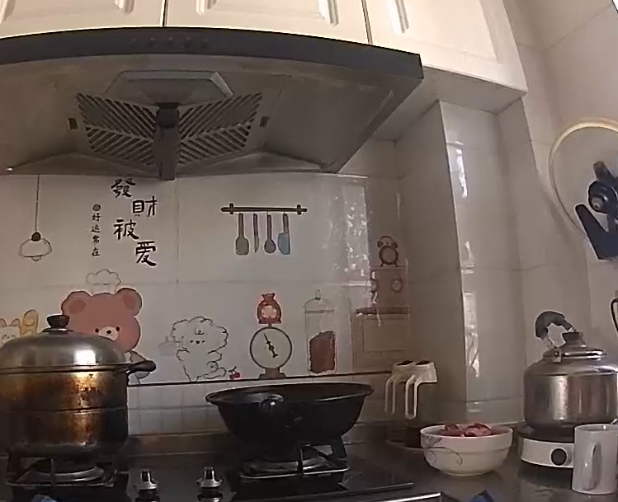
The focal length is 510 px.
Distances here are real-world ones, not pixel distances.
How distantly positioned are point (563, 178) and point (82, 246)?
1.134 meters

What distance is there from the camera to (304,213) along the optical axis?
1.322m

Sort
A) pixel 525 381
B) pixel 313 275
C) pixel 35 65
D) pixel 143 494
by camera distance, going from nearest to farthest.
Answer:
1. pixel 143 494
2. pixel 35 65
3. pixel 525 381
4. pixel 313 275

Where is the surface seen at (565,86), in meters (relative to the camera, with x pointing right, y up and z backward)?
(0.649, 0.450, -1.140)

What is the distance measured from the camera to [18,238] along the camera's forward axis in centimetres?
111.2

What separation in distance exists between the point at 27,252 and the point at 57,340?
0.455m

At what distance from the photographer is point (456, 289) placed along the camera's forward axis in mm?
1117

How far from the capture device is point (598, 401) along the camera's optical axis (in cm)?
74.9

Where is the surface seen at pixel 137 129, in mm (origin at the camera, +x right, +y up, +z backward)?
(-353, 268, -1016)

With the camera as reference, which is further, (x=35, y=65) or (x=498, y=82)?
(x=498, y=82)

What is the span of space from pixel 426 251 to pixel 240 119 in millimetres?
552

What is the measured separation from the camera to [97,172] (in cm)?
119.4

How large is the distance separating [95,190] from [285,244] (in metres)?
0.501

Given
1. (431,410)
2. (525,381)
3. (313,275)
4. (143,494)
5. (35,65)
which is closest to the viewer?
(143,494)

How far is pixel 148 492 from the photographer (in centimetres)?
66.8

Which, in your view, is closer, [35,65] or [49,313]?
[35,65]

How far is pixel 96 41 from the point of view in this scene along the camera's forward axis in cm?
74.6

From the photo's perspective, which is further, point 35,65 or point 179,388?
point 179,388

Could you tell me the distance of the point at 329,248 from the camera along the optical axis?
4.327ft

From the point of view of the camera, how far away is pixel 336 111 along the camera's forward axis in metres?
1.051

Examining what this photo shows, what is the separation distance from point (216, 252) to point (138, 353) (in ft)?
1.015

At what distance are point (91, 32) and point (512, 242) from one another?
1001mm

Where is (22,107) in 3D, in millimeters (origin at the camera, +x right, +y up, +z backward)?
(-556, 316, -879)
